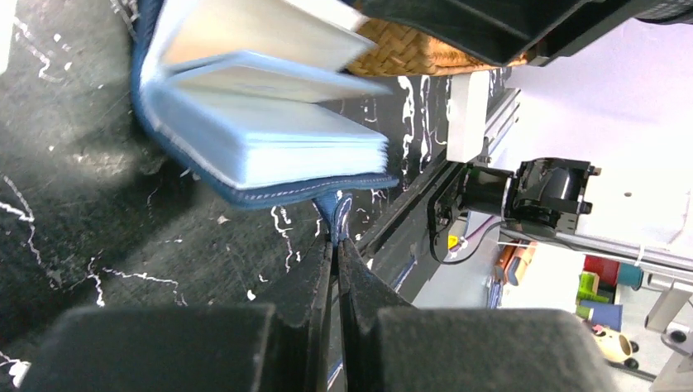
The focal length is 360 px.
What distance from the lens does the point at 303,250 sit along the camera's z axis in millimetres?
252

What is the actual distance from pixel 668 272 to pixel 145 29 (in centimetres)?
86.0

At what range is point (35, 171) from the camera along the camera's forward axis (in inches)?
4.81

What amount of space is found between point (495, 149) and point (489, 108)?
0.278ft

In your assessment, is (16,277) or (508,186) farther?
(508,186)

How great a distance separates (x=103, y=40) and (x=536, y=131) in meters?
0.720

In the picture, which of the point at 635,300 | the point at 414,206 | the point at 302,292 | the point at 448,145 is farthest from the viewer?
the point at 635,300

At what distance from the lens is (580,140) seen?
649 mm

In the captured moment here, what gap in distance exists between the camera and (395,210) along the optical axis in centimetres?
36.1

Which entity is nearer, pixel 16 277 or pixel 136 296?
pixel 16 277

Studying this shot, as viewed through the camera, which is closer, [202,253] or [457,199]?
[202,253]

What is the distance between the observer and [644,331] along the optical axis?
2.586 m

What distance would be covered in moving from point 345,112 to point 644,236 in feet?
1.135

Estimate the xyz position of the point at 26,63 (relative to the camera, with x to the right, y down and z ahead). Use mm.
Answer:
(-106, -44, 115)

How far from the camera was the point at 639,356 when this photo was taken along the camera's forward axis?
2496 mm

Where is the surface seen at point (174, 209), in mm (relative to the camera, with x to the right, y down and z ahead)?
(-81, 6, 167)

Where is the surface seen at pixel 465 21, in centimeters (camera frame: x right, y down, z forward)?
(5.7, -8.3, 17.2)

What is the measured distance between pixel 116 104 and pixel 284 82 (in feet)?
0.223

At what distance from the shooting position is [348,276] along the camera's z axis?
0.315 feet

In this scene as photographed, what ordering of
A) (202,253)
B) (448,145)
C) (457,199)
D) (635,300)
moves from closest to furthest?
(202,253)
(448,145)
(457,199)
(635,300)

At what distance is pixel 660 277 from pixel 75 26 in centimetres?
89.6

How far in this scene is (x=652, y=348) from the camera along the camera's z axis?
8.185ft

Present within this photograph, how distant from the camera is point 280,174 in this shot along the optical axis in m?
0.121
